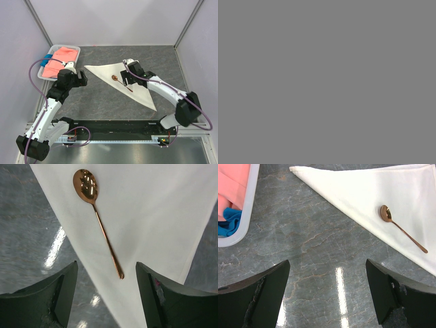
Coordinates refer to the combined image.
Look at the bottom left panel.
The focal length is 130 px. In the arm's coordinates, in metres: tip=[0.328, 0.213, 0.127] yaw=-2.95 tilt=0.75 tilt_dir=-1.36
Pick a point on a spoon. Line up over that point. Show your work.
Spoon: at (102, 230)
Going straight down, the gripper lands at: (108, 250)
Gap right in the picture ≈ -0.011 m
Gap up in the picture ≈ 0.038 m
Picture right, in the arm's axes = (cos(yaw), sin(yaw)) = (cos(-2.95), sin(-2.95)) = (-0.982, -0.190)
Picture up, in the arm's axes = (-sin(yaw), cos(yaw)) = (0.190, -0.982)
Move = gap right × picture right + gap up × picture up = -0.011 × (-0.982, -0.190) + 0.038 × (0.190, -0.982) = (0.018, -0.035) m
Target = tip + move = (0.328, 0.213) + (0.018, -0.035) = (0.346, 0.178) m
Length of the move = √(0.018² + (-0.035)²) = 0.039 m
Lined up before the move (within 0.02 m)? 0.039 ≥ 0.02, so no
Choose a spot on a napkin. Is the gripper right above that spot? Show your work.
Napkin: at (146, 215)
Going straight down, the gripper lands at: (108, 250)
Gap right in the picture ≈ 0.072 m
Gap up in the picture ≈ 0.067 m
Picture right, in the arm's axes = (cos(yaw), sin(yaw)) = (cos(-2.95), sin(-2.95)) = (-0.982, -0.190)
Picture up, in the arm's axes = (-sin(yaw), cos(yaw)) = (0.190, -0.982)
Move = gap right × picture right + gap up × picture up = 0.072 × (-0.982, -0.190) + 0.067 × (0.190, -0.982) = (-0.058, -0.079) m
Target = tip + move = (0.328, 0.213) + (-0.058, -0.079) = (0.270, 0.134) m
Length of the move = √((-0.058)² + (-0.079)²) = 0.098 m
Lined up (within 0.02 m)? 0.098 ≥ 0.02, so no
